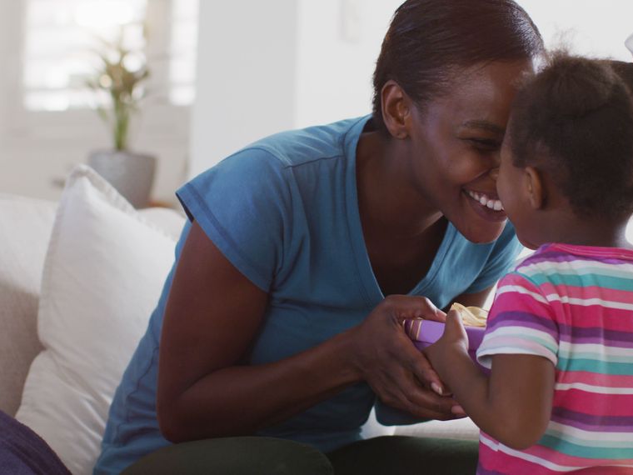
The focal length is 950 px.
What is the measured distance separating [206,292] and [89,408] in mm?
440

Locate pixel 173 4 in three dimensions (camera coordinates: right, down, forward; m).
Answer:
(-0.72, -1.17, 4.77)

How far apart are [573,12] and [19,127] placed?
3331 mm

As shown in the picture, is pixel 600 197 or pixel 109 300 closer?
pixel 600 197

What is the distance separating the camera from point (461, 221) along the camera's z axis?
1245mm

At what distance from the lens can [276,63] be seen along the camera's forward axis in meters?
2.26

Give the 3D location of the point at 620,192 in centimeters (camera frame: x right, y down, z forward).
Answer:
(32, -5, 98)

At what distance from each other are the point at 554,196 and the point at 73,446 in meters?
0.89

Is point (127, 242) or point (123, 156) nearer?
point (127, 242)

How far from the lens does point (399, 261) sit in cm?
143

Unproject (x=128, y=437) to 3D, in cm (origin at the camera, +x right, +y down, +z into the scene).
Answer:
(-28, 29, 141)

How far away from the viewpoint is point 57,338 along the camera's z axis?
1526 millimetres

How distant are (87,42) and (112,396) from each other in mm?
3819

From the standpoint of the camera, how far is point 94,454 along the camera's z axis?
1.52 m

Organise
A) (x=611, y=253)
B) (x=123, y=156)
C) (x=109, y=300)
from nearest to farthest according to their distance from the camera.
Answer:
(x=611, y=253) → (x=109, y=300) → (x=123, y=156)

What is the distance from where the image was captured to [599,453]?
0.95 metres

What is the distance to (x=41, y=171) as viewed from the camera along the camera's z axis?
514cm

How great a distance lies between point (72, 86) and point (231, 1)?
2938 millimetres

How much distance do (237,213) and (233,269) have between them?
2.9 inches

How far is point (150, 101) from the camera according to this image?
190 inches

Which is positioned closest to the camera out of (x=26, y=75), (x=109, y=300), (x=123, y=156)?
(x=109, y=300)

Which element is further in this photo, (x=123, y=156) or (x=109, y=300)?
(x=123, y=156)

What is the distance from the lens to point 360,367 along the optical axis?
1.18m
